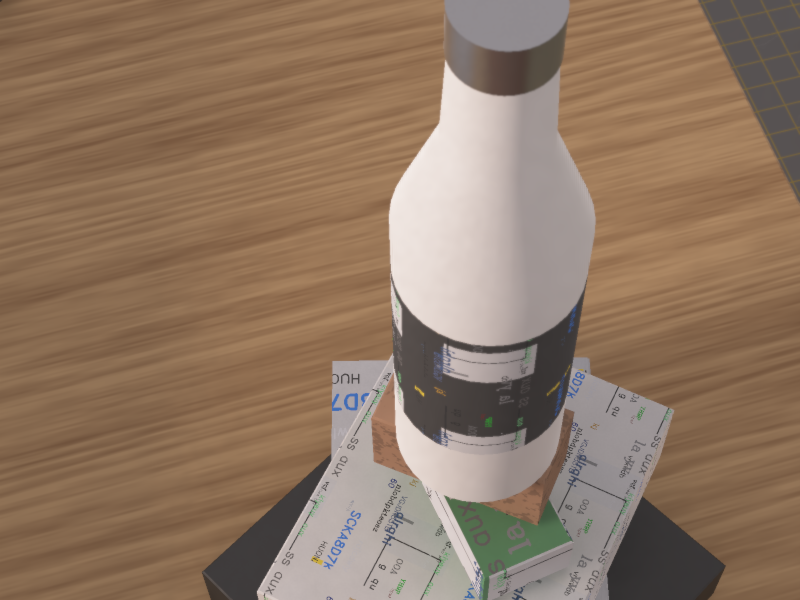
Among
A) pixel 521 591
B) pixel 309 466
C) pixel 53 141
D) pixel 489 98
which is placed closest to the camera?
pixel 489 98

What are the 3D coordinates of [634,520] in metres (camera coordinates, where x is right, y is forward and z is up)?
(0.105, 0.710, -0.099)

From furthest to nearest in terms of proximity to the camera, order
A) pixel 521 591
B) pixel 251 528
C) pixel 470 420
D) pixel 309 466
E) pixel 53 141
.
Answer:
pixel 53 141, pixel 309 466, pixel 251 528, pixel 521 591, pixel 470 420

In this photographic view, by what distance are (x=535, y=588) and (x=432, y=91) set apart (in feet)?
1.156

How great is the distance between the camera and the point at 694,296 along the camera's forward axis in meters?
0.812

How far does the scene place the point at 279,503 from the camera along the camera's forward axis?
2.351 ft

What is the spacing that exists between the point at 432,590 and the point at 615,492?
85 millimetres

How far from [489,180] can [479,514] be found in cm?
21.9

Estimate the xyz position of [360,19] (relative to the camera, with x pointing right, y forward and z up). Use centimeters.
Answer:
(-2.3, 90.9, 16.1)

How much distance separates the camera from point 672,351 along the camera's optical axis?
31.32 inches

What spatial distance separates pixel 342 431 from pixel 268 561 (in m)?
0.066

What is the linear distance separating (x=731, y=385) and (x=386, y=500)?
230mm

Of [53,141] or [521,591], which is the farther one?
[53,141]

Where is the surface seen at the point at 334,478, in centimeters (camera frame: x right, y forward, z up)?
(-2.7, 64.0, -7.2)

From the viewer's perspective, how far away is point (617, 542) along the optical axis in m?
0.650

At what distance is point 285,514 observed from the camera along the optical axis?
2.342 ft

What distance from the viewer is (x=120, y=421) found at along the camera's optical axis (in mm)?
779

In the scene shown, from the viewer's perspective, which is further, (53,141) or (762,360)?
(53,141)

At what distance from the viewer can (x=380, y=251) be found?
828 millimetres

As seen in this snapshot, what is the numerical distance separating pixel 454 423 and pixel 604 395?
161 mm

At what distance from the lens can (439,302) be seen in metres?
0.451

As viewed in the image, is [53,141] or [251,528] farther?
[53,141]

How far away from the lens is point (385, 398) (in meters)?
0.584
